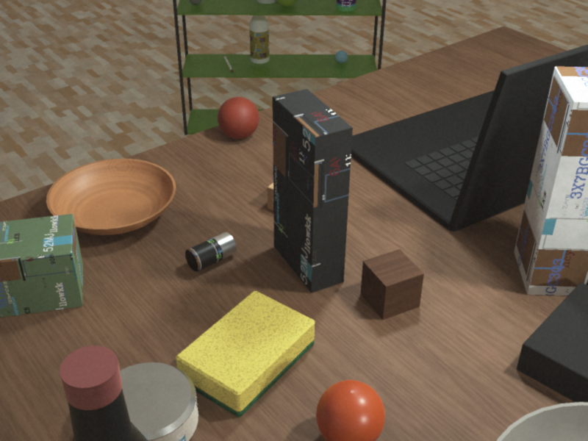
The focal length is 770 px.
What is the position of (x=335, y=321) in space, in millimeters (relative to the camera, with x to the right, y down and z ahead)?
(41, 100, 769)

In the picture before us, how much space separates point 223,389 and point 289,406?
0.063m

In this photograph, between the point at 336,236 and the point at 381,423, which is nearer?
the point at 381,423

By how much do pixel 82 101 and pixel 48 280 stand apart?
2.223 meters

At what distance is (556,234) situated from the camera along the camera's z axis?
756mm

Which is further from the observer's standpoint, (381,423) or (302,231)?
(302,231)

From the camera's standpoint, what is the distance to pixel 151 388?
0.651m

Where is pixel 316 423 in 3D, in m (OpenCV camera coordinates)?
(0.019, 0.175, 0.666)

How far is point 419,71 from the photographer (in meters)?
1.238

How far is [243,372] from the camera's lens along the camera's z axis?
671mm

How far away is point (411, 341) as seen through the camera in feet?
2.451

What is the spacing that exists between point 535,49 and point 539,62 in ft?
1.952

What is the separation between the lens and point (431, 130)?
3.474 feet

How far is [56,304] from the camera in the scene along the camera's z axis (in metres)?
0.775

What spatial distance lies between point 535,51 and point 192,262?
0.780 meters

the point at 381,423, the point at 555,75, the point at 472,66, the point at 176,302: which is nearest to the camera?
the point at 381,423

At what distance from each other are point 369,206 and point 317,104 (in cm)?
22.1

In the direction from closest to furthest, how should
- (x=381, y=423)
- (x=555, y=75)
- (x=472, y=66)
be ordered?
(x=381, y=423) < (x=555, y=75) < (x=472, y=66)

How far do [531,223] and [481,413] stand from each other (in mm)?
220

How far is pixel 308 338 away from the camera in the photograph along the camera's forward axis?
2.381ft

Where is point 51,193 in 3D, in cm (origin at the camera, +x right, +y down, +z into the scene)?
(-28.1, -3.1, 89.4)

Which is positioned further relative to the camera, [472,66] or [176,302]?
[472,66]

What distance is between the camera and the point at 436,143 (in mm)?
1030
